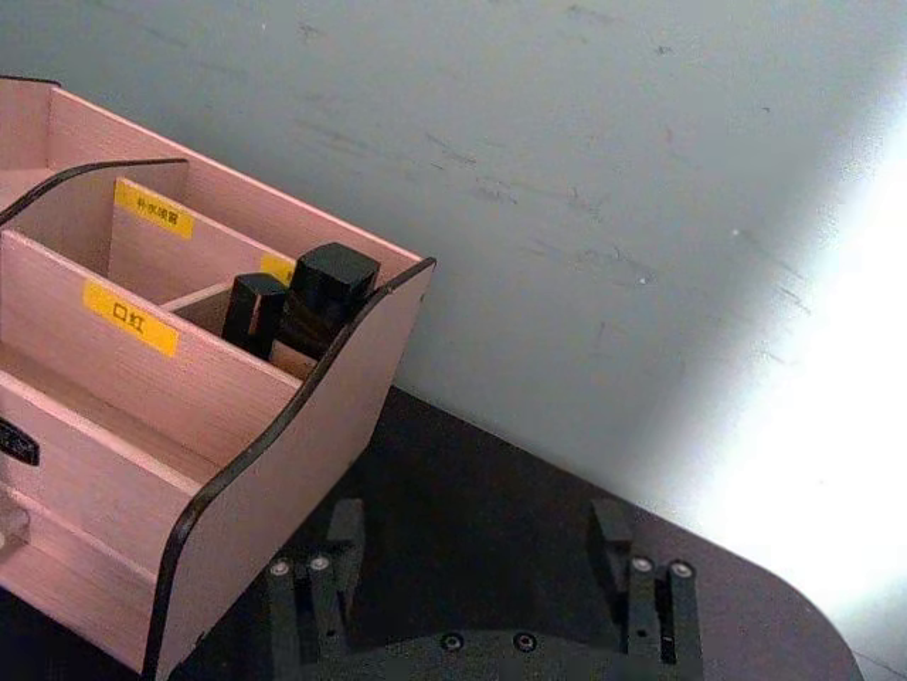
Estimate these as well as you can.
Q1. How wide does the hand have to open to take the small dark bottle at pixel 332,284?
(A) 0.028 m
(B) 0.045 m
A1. (A)

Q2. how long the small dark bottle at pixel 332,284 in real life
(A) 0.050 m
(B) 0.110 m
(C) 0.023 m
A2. (A)

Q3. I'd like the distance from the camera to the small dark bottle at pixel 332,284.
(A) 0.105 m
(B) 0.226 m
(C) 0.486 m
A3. (B)

